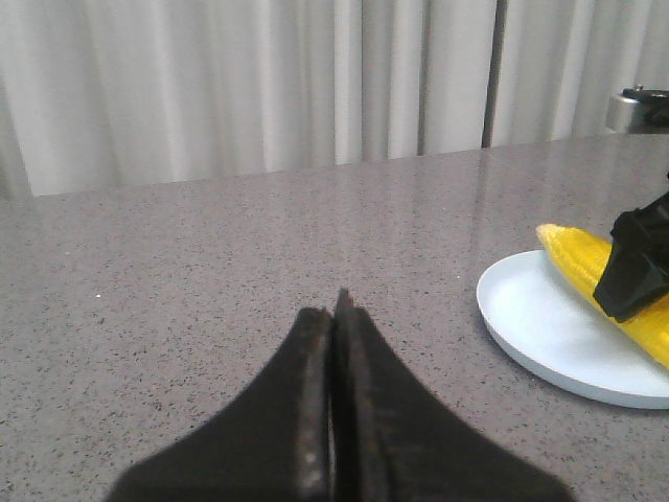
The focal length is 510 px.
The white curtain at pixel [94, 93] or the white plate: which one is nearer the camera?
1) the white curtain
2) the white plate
2) the white plate
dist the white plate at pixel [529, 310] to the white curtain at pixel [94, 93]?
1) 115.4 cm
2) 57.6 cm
2) 57.6 cm
